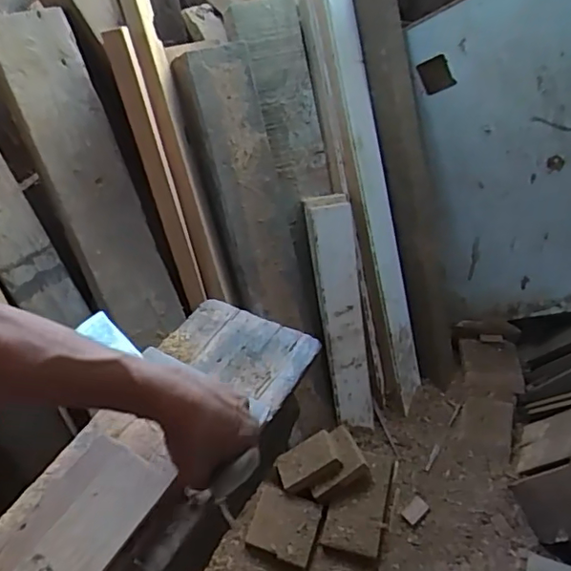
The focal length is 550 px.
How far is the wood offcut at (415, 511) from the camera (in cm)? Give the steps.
Edges: (424, 500), (406, 522)
Actual span ~ 5.4 cm
Span in pixels = sqrt((424 - 406)**2 + (522 - 500)**2) = 28 px
Depth = focal length * actual span / span in pixels = 550 * 5.4 / 28 = 106.1 cm
